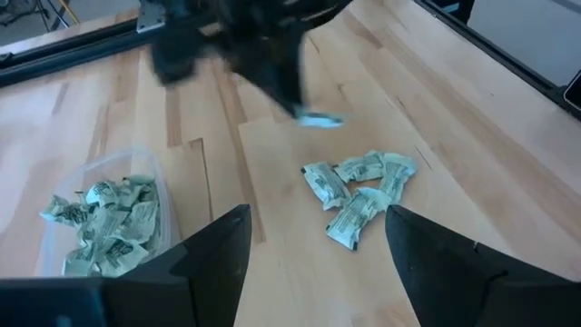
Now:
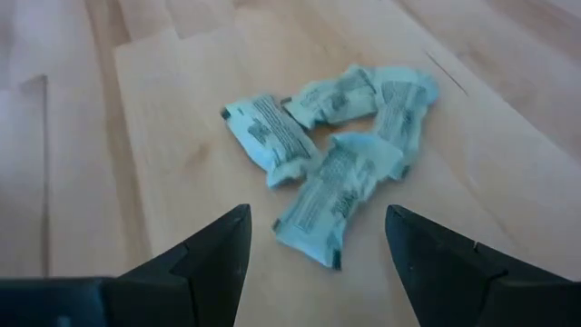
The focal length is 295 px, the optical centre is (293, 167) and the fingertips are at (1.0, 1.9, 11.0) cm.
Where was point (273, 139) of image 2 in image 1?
[328, 187]
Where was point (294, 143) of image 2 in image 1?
[338, 190]
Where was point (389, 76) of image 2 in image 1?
[390, 159]
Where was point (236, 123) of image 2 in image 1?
[309, 176]
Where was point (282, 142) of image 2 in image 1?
[333, 188]
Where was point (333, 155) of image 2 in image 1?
[357, 197]
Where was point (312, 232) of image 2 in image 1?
[344, 232]
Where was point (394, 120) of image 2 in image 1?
[389, 183]
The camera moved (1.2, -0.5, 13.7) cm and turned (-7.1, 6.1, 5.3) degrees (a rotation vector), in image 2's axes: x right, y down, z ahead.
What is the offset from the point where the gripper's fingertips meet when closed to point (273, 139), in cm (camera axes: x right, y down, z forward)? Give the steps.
In image 1: (328, 187)
Lens distortion: small
With the camera's turn undone = (328, 187) rotated by (7.1, -6.1, -5.3) degrees = (296, 149)
Disparity in x = 296 − 273 = 23 px
Pixels from centre = 296 − 293 = 3 px
Depth = (focal length × move right − pixels from centre × move ahead) / disparity = (295 × 1.2 − 3 × 13.7) / 23 = (354 − 41.1) / 23 = 312.9 / 23 = 13.6 cm
Right of the camera = (x − centre x) × depth / focal length = (273 − 293) × 13.6 / 295 = -0.9 cm
Down from the camera = (y − centre y) × depth / focal length = (139 − 167) × 13.6 / 295 = -1.3 cm
From the fingertips = (right, down, depth) − fingertips = (-0.9, -1.3, 13.6) − (1.0, 1.9, 11.0) = (-1.9, -3.2, 2.6) cm
Between the fingers? no
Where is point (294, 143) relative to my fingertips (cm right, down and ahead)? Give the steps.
In image 1: (338, 190)
Lens distortion: small, but the parallax is too slight for a reliable depth
Depth by eye ≈ 13.4 cm
Right of the camera = (x − centre x) × depth / focal length = (294 − 293) × 13.4 / 295 = 0.0 cm
Down from the camera = (y − centre y) × depth / focal length = (143 − 167) × 13.4 / 295 = -1.1 cm
From the fingertips = (right, down, depth) − fingertips = (0.0, -1.1, 13.4) − (1.0, 1.9, 11.0) = (-1.0, -3.0, 2.4) cm
Between the fingers? no
